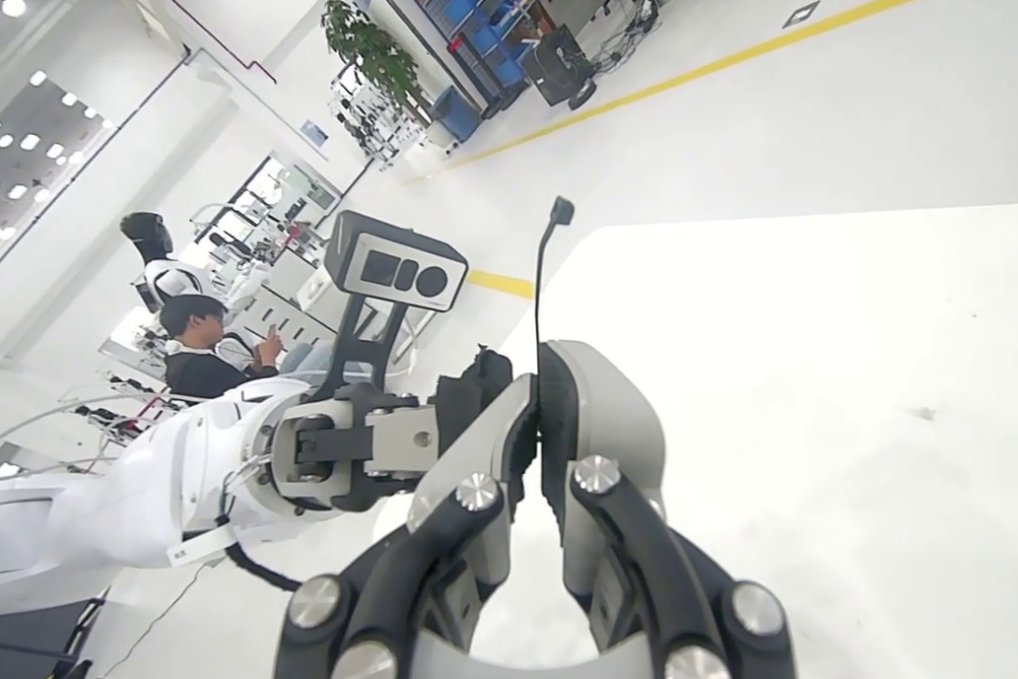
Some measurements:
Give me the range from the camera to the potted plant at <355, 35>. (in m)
4.25m.
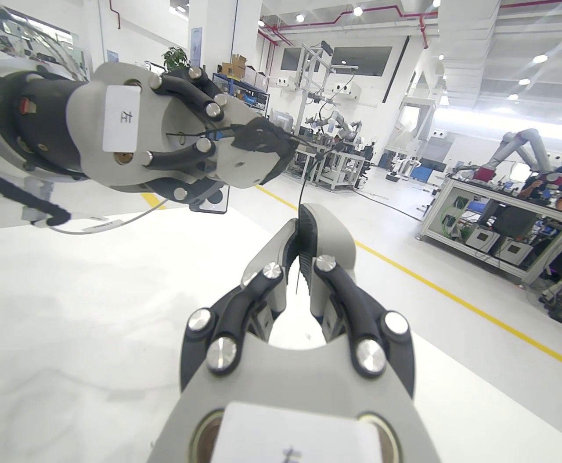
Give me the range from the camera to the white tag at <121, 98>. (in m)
0.12m.
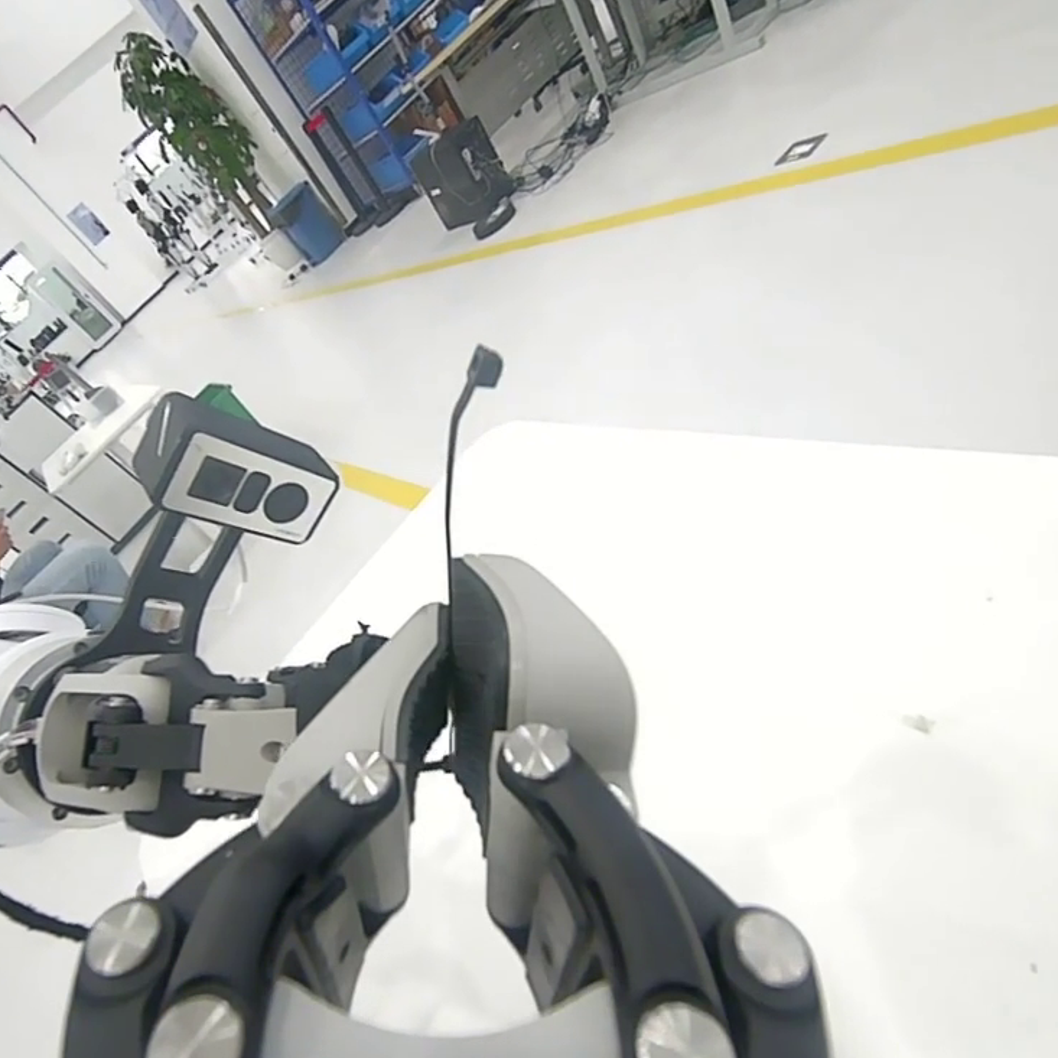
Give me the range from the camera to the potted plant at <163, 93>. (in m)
4.17m.
